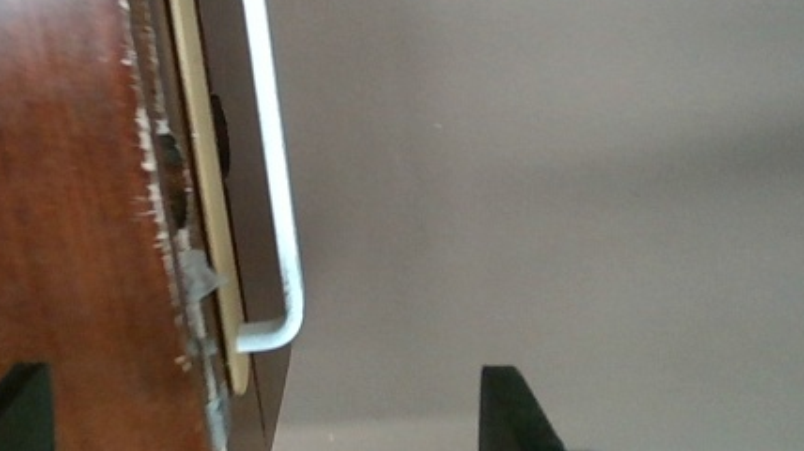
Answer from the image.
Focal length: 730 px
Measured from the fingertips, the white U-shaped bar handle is 14.5 centimetres away.
